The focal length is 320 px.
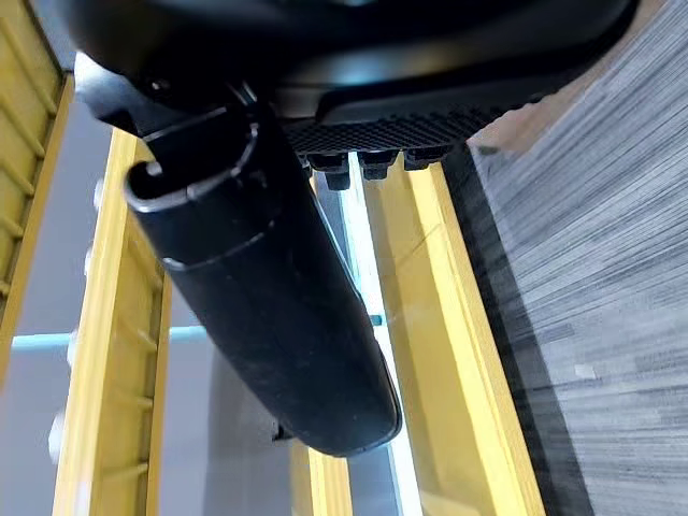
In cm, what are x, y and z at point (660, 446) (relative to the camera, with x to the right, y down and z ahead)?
(59.7, 33.7, 59.6)

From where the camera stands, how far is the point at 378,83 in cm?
5.1

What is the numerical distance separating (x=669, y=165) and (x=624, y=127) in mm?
124

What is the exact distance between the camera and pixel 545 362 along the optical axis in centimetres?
83.9

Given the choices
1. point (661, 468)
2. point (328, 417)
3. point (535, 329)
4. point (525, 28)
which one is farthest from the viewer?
point (535, 329)

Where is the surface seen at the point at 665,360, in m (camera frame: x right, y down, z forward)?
(0.595, 0.172, 0.590)

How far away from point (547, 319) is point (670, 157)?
42.3cm

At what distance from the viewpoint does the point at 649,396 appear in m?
0.61

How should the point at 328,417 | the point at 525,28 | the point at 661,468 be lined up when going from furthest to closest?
the point at 661,468 → the point at 328,417 → the point at 525,28

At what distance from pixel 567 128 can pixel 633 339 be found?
0.49m

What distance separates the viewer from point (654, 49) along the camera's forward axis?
0.58 m

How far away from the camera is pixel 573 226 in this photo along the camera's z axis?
762 millimetres

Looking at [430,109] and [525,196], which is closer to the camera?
[430,109]

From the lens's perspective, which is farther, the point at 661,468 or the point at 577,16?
the point at 661,468

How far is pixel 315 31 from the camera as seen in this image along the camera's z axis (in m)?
0.04

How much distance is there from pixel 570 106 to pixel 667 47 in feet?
0.57

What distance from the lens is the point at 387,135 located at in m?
0.07

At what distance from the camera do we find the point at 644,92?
0.61 metres

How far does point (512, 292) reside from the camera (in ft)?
3.08

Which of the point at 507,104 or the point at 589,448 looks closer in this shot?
the point at 507,104

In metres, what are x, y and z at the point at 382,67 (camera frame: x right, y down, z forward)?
(0.006, -0.030, 0.048)

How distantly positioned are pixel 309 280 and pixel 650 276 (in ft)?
2.66
